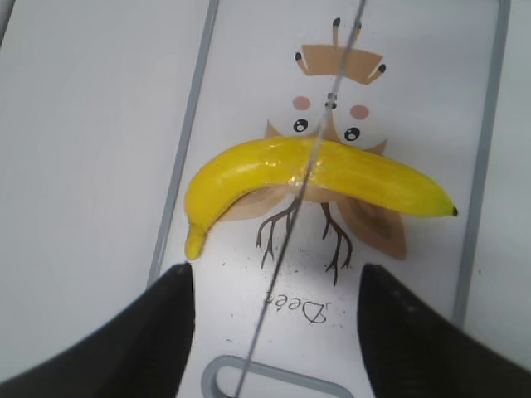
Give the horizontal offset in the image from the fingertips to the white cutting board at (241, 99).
2.4 centimetres to the left.
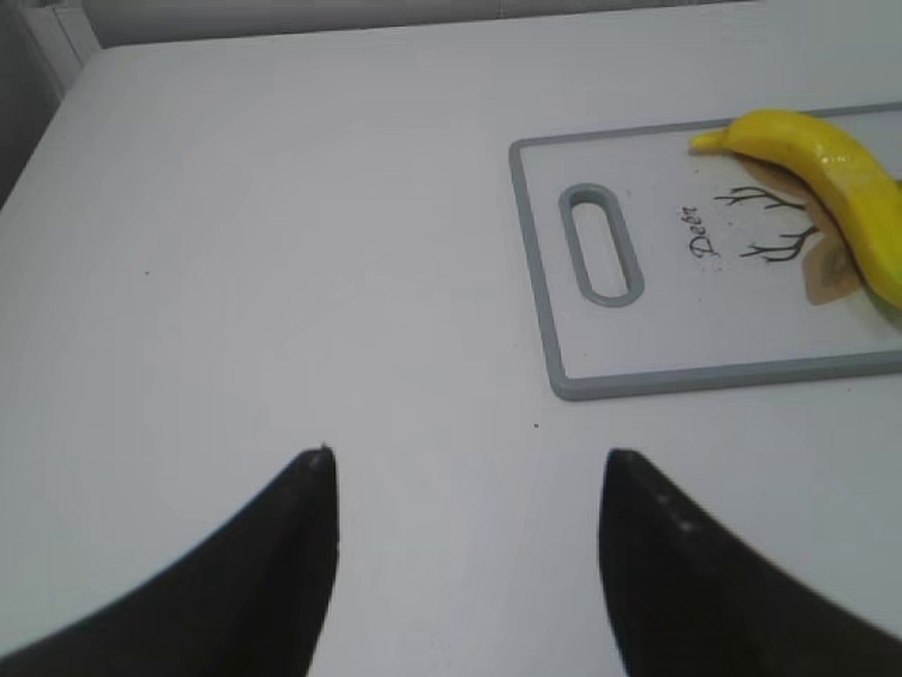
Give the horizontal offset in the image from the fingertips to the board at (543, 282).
5.2 centimetres to the right.
